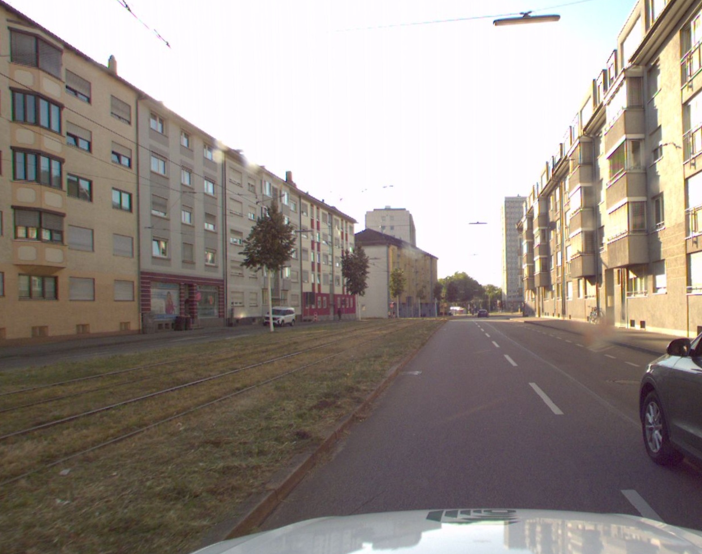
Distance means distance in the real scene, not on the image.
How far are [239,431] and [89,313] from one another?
30669 mm

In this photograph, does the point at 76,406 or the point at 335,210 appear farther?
the point at 335,210

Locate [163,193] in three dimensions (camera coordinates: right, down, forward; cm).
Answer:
(-1241, -566, 4231)

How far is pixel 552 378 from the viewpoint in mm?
10204

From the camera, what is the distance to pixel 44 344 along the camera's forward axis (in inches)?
1227

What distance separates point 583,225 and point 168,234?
2879cm

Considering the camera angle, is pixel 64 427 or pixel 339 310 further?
pixel 339 310

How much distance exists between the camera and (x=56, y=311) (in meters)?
32.0

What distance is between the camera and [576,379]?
9.73m

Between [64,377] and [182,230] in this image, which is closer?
[64,377]

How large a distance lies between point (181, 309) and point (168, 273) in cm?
299

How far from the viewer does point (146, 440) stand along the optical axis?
6.74m

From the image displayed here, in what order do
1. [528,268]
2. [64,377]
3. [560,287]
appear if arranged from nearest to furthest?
[64,377] → [560,287] → [528,268]

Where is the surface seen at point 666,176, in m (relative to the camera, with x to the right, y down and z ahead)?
(12.52, -3.99, 19.81)

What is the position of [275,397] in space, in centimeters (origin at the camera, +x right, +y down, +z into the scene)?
(-111, 194, 926)

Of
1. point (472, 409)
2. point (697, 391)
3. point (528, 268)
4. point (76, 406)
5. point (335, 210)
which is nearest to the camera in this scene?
point (697, 391)

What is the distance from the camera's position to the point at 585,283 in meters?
34.5

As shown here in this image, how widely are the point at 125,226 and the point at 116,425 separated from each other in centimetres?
3249

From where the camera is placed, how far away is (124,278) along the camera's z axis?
3763cm

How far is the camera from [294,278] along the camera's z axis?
6764cm

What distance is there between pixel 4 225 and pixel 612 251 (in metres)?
28.5

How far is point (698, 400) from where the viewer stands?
3562 millimetres

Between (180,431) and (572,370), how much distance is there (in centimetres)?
790
